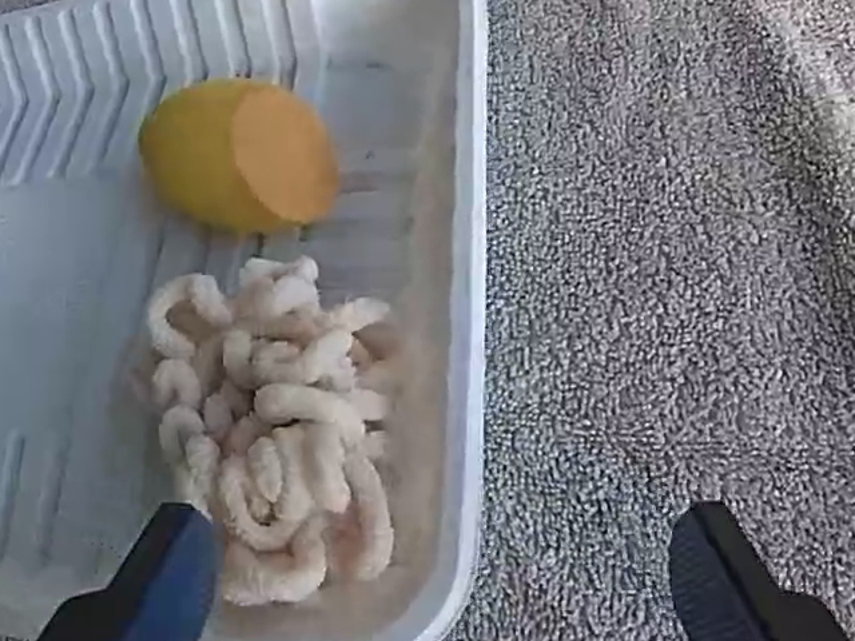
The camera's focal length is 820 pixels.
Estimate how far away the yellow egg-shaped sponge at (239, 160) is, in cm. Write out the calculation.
Real size ≈ 3.8 cm
Opposite edges: (239, 79), (239, 233)
Size in pixels = 233 - 79 = 154 px
Depth = focal length × real size / size in pixels = 820 × 3.8 / 154 = 20.2 cm
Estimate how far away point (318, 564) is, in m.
0.141
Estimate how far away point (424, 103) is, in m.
0.229
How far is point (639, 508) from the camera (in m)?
0.170
